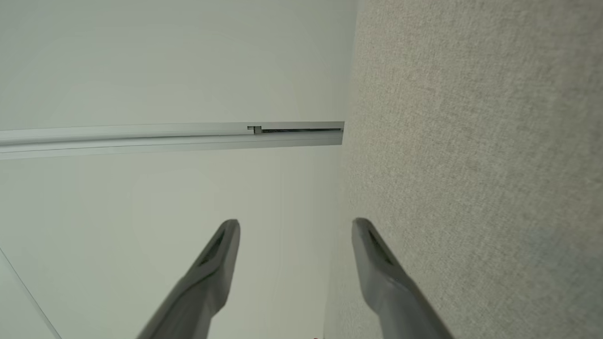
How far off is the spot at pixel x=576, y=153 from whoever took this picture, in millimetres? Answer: The depth is 93 millimetres.
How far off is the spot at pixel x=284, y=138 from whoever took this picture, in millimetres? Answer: About 678 millimetres from the camera.
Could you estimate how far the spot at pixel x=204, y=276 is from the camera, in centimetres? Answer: 7.4 centimetres.
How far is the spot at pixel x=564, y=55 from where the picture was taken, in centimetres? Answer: The spot at pixel x=564, y=55 sits about 9.8 centimetres away.
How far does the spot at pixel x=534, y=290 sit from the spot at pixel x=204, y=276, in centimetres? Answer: ~12.1 centimetres
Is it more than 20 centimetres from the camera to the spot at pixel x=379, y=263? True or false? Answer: false
